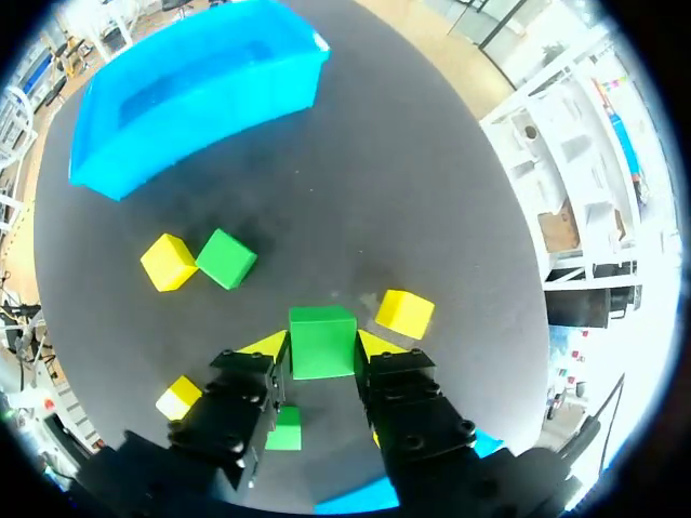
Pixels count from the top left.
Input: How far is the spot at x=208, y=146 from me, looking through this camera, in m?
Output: 0.158
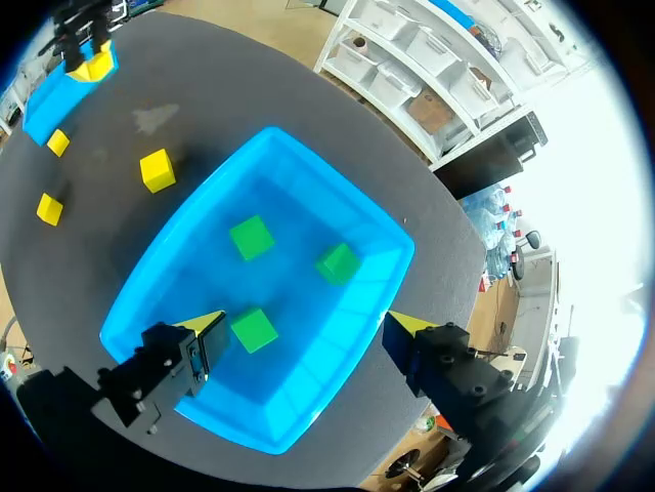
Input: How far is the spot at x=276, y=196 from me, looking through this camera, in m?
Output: 0.217
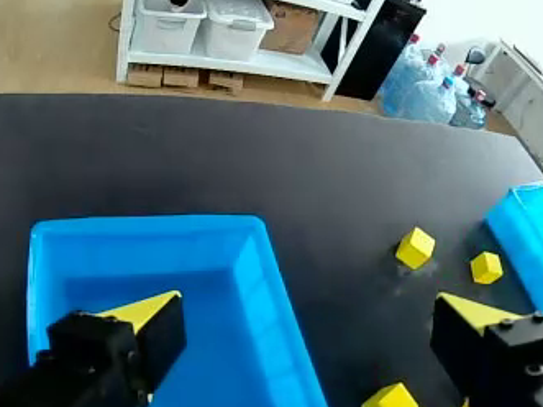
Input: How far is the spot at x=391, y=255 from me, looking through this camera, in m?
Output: 0.371
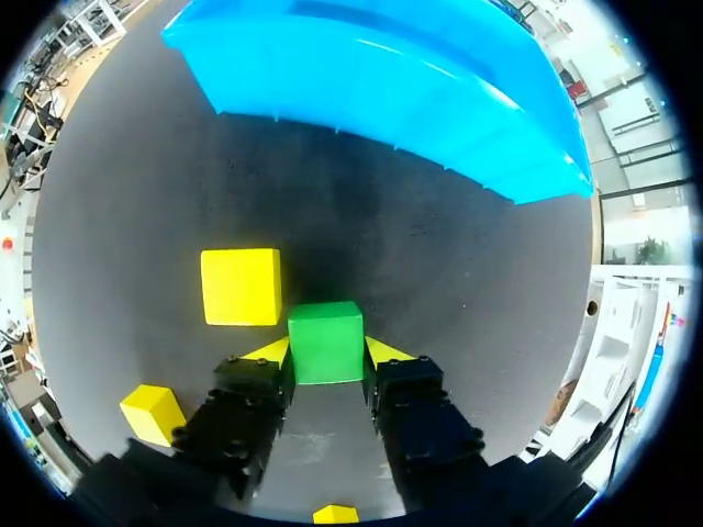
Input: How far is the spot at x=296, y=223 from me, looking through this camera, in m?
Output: 0.111
